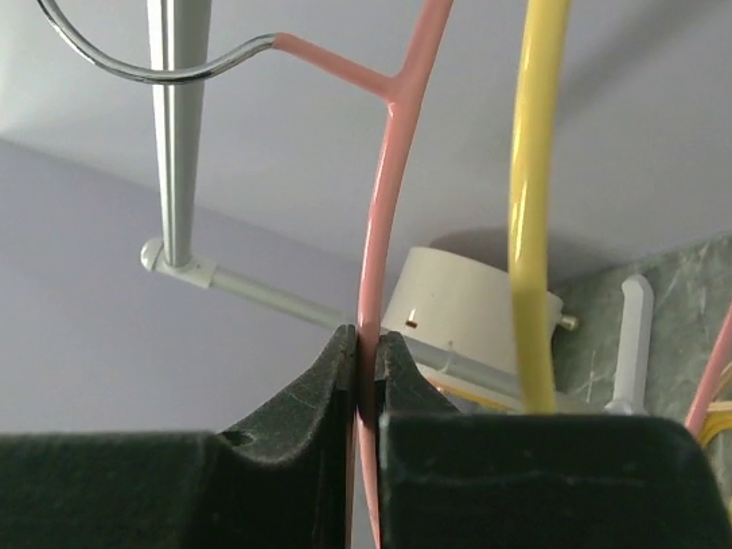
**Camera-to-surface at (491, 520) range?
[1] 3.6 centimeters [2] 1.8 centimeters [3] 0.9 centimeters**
1

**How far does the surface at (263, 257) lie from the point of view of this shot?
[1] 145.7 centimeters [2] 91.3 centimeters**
2

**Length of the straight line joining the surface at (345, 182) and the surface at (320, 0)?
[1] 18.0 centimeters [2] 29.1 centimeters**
2

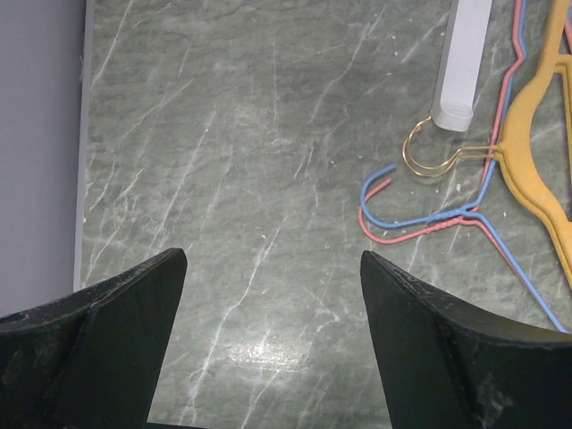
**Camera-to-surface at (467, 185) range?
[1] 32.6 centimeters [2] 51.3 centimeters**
1

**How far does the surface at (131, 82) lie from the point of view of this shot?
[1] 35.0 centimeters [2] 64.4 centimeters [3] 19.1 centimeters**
1

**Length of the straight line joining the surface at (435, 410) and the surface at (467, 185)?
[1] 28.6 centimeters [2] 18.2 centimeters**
1

